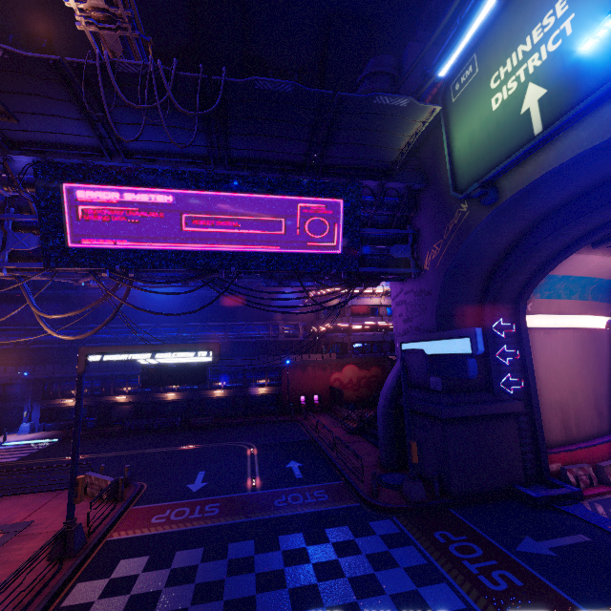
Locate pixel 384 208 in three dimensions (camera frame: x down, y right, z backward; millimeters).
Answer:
(-5288, 4298, -16672)

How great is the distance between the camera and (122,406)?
3328 cm

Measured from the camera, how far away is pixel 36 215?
43.9 ft

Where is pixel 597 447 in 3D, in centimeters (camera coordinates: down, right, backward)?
(764, 1571, -1645)

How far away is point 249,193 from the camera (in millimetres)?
14156

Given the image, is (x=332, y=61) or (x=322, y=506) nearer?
(x=322, y=506)

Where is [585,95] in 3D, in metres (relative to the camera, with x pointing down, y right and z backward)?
(-5.46, 7.31, -7.96)

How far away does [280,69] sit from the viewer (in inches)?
2714

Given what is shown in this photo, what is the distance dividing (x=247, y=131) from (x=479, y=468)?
18.0 meters

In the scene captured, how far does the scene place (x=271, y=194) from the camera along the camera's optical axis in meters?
14.3

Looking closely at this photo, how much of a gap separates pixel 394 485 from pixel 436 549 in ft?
14.8

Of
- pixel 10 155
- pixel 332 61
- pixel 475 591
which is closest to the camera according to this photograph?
pixel 475 591

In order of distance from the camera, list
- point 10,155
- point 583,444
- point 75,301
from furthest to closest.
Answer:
1. point 75,301
2. point 583,444
3. point 10,155

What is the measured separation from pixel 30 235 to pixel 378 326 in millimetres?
33880

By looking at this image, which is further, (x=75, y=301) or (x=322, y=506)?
(x=75, y=301)

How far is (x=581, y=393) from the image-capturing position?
17672mm

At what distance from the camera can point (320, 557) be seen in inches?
408

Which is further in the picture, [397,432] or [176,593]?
[397,432]

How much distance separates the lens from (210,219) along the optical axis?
14000mm

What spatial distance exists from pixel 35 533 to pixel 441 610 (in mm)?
15002

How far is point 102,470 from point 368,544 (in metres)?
14.6

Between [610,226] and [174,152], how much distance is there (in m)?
18.1

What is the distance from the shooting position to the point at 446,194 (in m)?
14.5
